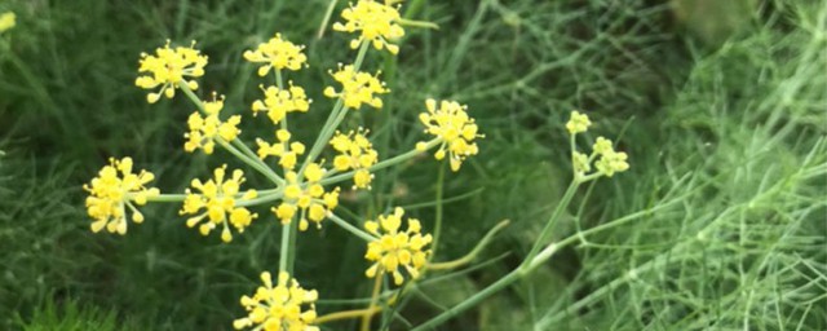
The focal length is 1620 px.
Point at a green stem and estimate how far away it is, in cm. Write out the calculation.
Location: (332, 119)
Edge pixels: (300, 177), (368, 43)
Size in pixels = sqrt((368 - 300)^2 + (177 - 43)^2) = 150 px
Real size: about 2.1 cm
Distance = focal length * real size / size in pixels = 1620 * 2.1 / 150 = 22.7 cm
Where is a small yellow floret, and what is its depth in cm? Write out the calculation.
Location: (118, 195)
Edge pixels: (93, 232), (131, 158)
Size in pixels = sqrt((131 - 93)^2 + (232 - 158)^2) = 83 px
Real size: about 1.1 cm
Distance = focal length * real size / size in pixels = 1620 * 1.1 / 83 = 21.5 cm
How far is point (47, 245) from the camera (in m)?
0.29
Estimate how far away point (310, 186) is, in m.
0.22
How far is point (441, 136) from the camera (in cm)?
22.7
